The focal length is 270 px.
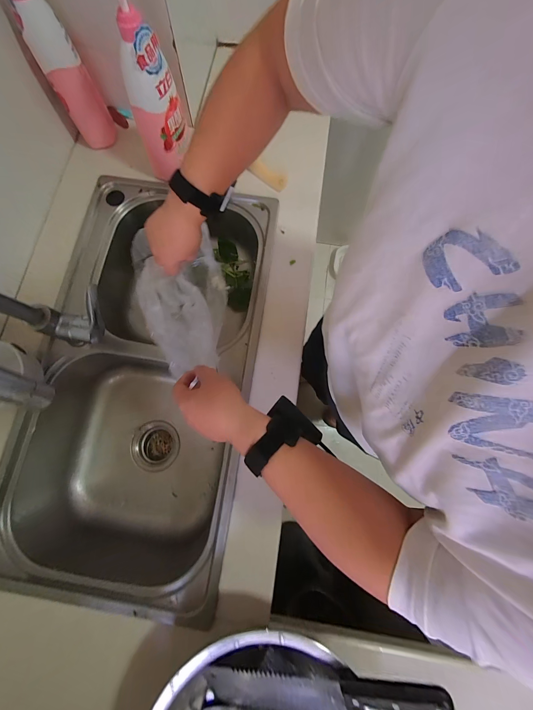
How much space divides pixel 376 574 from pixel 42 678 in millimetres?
661

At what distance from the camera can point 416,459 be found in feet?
0.690

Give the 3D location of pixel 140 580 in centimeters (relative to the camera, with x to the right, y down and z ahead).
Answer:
(-23.5, 40.3, 50.4)

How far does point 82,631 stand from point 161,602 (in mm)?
315

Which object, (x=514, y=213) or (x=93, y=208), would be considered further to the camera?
(x=93, y=208)

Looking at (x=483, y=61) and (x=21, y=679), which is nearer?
(x=483, y=61)

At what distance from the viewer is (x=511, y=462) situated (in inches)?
6.50

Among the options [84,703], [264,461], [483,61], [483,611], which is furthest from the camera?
[84,703]

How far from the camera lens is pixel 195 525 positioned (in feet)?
1.857

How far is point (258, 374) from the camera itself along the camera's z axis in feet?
1.605

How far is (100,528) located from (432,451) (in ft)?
2.112

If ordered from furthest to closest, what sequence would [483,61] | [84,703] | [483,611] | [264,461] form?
1. [84,703]
2. [264,461]
3. [483,611]
4. [483,61]

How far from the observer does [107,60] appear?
0.464m

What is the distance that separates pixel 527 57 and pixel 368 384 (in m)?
0.210

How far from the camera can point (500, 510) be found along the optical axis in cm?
17.3

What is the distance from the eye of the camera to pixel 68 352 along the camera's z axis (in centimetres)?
50.4

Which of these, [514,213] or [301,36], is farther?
[301,36]

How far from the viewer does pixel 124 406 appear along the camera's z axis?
635 mm

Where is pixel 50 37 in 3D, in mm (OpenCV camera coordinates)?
(-355, -520, 372)

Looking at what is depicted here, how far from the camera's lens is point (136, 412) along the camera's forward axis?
2.109 ft

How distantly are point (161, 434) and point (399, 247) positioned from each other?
664 mm

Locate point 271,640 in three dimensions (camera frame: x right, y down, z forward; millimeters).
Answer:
(2, 346, 360)

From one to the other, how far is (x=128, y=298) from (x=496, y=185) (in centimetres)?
68.3
